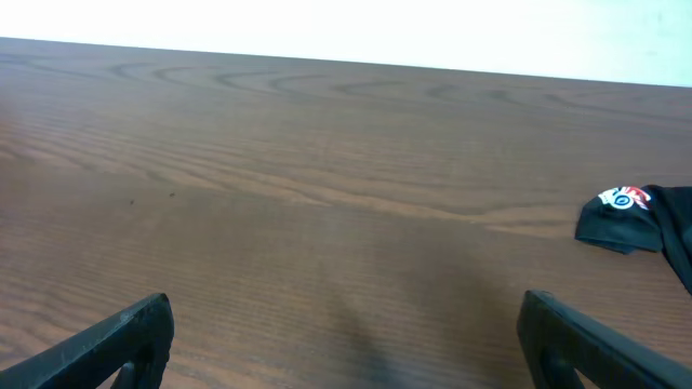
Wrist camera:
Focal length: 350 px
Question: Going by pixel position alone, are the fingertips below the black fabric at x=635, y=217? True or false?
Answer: true

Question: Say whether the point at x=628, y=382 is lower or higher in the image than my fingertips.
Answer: lower

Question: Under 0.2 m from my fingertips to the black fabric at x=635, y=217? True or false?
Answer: false

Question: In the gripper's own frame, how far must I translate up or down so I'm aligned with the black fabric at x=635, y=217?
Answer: down by 0.068 m

